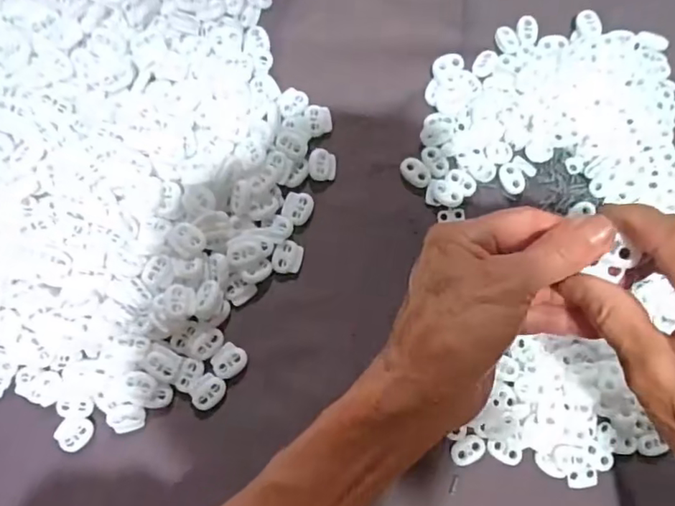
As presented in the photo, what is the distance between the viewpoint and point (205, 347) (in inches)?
13.56

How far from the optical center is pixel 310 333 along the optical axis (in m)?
0.357

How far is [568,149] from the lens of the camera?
0.372 metres

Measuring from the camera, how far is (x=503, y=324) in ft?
0.714

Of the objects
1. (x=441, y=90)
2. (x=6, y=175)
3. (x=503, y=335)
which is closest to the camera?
(x=503, y=335)

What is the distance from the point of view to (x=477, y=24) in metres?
0.391

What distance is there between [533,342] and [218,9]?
1.002 feet

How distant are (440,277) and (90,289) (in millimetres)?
218

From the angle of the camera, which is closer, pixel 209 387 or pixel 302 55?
pixel 209 387

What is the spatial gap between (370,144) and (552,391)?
201 mm

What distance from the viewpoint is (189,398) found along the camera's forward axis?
34.2 cm

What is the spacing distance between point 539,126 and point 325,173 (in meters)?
0.147

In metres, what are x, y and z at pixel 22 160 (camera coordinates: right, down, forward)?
(-0.195, -0.057, 0.341)

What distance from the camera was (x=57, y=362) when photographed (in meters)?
0.337

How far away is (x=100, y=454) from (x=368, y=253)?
8.32 inches

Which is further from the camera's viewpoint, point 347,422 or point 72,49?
point 72,49

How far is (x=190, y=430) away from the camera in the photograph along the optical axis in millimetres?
339

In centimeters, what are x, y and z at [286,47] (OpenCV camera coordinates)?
(-3.6, -14.4, 38.7)

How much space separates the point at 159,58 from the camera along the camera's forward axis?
36.3 centimetres

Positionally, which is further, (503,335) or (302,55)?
(302,55)

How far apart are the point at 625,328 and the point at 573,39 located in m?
0.250

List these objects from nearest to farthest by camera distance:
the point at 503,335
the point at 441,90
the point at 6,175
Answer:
the point at 503,335 → the point at 6,175 → the point at 441,90

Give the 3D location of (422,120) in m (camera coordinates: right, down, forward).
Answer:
(0.059, -0.091, 0.376)
